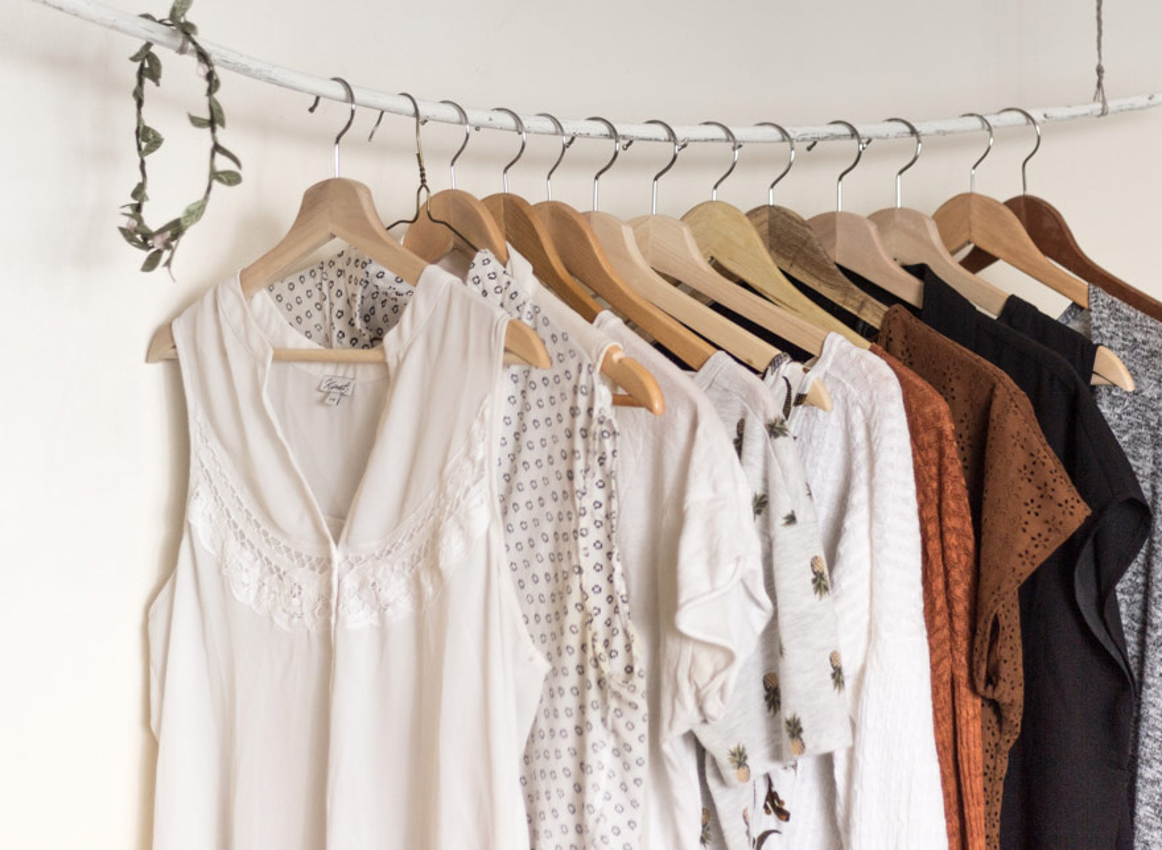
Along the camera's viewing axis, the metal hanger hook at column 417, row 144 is 6 feet out.
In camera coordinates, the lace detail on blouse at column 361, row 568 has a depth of 6 feet.
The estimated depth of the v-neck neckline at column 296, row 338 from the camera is 6 feet.
